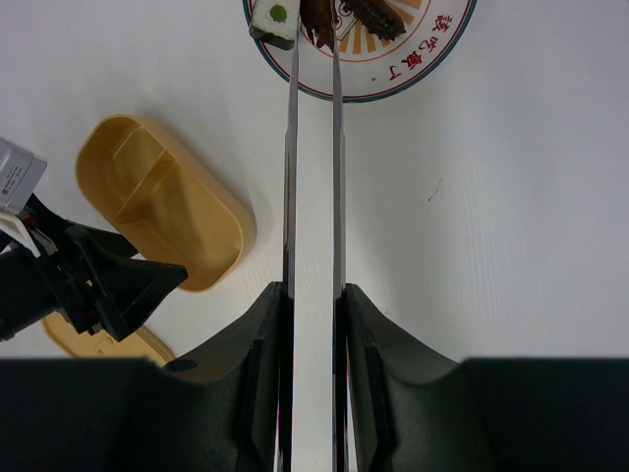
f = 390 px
1. For my lab report, what is the width of the mustard lunch box (cm)?
11.3cm
2. Tell me: the small round patterned plate or the mustard lunch box, which is nearer the camera?
The small round patterned plate
3. Determine the length of the mustard lunch box. (in cm)
19.0cm
